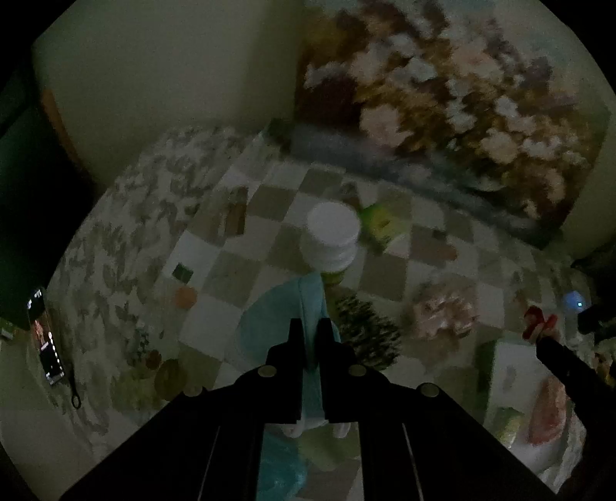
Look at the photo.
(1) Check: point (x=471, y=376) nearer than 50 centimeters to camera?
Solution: Yes.
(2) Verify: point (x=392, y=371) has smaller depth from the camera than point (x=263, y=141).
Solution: Yes.
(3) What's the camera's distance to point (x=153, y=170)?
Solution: Its depth is about 38.4 centimeters.
